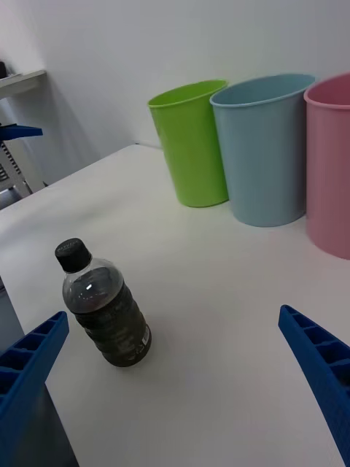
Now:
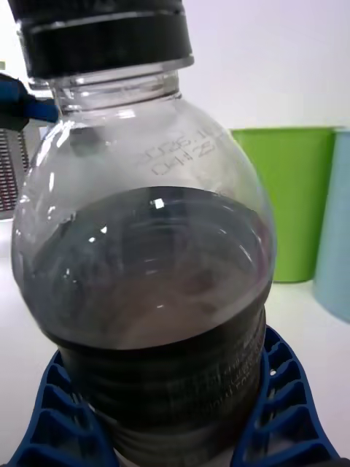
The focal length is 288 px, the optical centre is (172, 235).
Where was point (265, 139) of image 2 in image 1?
[168, 112]
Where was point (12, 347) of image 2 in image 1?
[48, 288]
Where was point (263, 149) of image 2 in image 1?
[170, 120]
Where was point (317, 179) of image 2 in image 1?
[212, 131]
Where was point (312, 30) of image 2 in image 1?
out of view
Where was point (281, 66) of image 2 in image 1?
[185, 19]
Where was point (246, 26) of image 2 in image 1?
out of view
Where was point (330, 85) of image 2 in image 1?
[223, 34]
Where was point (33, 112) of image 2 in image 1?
[3, 135]
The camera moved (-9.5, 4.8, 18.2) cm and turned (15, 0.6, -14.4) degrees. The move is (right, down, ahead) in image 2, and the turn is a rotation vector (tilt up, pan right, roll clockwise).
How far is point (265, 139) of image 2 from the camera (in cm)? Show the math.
Match in image 1: (168, 112)
Lens distortion: small
With the camera's turn undone = (168, 112) rotated by (-15, -0.6, 14.4) degrees = (185, 195)
Parallax in x = 185 - 265 = -80 px
Pixels from centre = 185 - 172 = 13 px
Depth = (focal length * move right - pixels from centre * move ahead) / parallax = (288 * (-9.5) - 13 * 18.2) / (-80) = (-2736 - 236.6) / (-80) = -2972.6 / (-80) = 37.2 cm
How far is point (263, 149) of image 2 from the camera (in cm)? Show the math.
Match in image 1: (170, 120)
Lens distortion: small
With the camera's turn undone = (170, 120) rotated by (-15, -0.6, 14.4) degrees = (185, 203)
Parallax in x = 185 - 263 = -78 px
Pixels from centre = 185 - 172 = 13 px
Depth = (focal length * move right - pixels from centre * move ahead) / parallax = (288 * (-9.5) - 13 * 18.2) / (-78) = (-2736 - 236.6) / (-78) = -2972.6 / (-78) = 38.1 cm
